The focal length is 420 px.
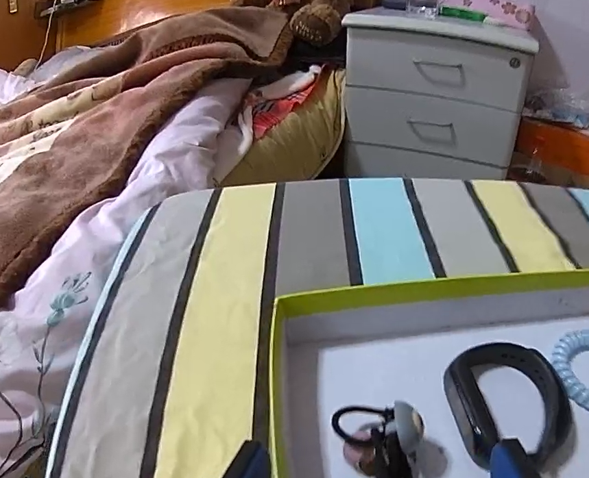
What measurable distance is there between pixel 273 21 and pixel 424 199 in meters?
0.850

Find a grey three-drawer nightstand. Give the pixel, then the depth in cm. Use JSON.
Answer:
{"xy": [433, 94], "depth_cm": 84.8}

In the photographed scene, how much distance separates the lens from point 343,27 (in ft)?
2.909

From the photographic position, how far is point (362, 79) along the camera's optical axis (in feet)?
2.924

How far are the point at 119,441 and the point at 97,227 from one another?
302 mm

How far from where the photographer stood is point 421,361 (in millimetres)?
193

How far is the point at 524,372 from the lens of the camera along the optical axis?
0.176m

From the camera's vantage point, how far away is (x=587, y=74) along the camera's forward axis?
101.1 cm

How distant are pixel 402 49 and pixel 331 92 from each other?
19.1cm

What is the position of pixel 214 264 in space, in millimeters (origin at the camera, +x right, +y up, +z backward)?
(-52, -15, -271)

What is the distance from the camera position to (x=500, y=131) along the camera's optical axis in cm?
82.9

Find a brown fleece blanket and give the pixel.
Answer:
(8, 176)

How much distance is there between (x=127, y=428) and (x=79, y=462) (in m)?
0.031

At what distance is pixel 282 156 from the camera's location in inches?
31.35

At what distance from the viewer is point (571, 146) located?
0.963 m

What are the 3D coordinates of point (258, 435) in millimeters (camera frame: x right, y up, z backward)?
(-18, -85, -171)

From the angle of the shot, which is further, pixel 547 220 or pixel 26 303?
pixel 26 303

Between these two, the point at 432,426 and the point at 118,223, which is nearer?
the point at 432,426

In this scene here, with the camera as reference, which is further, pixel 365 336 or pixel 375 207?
pixel 375 207
